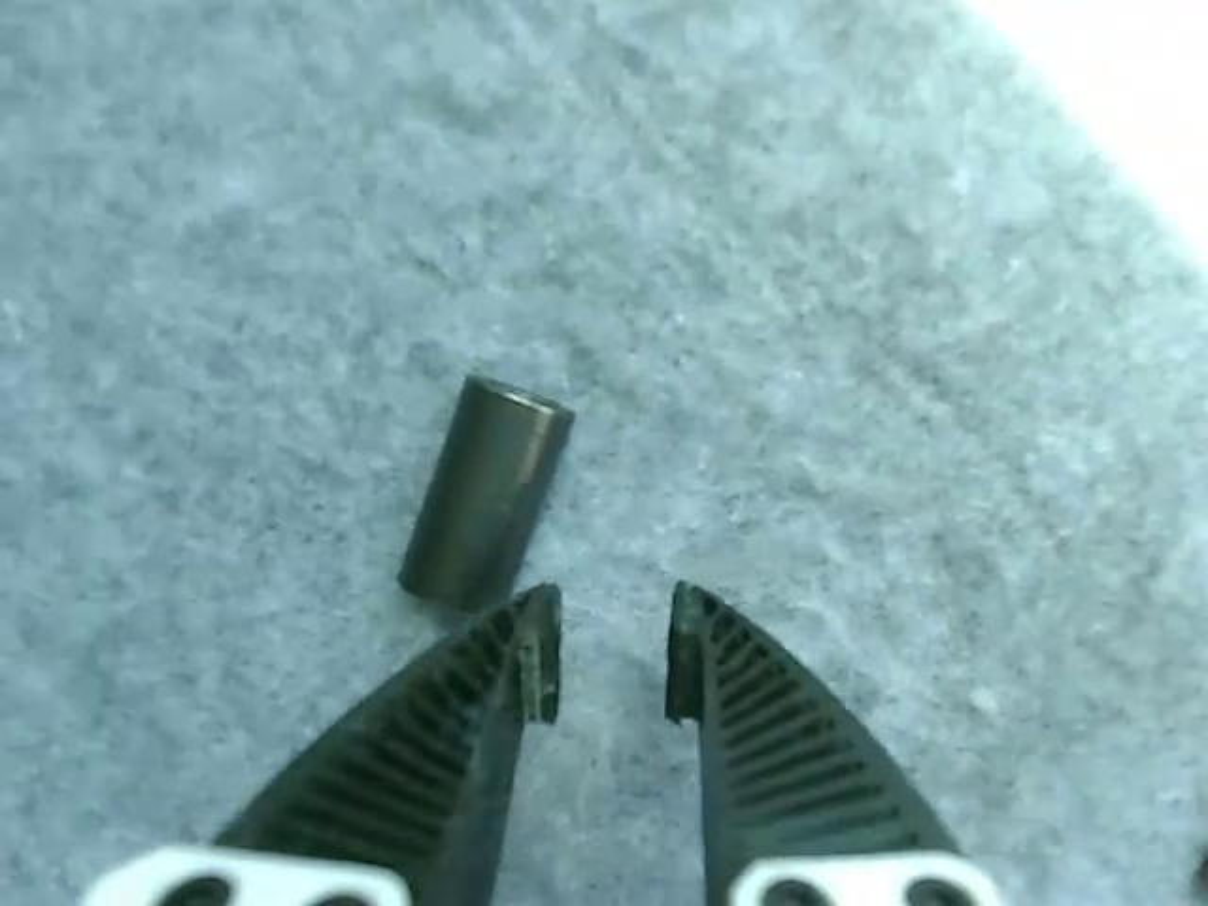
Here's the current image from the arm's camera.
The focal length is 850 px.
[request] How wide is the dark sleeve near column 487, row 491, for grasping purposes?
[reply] The dark sleeve near column 487, row 491 is approximately 1.7 centimeters in width.
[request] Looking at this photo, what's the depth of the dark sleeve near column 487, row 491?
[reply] Seen from the camera, the dark sleeve near column 487, row 491 lies at a depth of 12.4 centimeters.
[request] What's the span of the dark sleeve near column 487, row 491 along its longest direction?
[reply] The estimated length of the dark sleeve near column 487, row 491 is 3.5 centimeters.
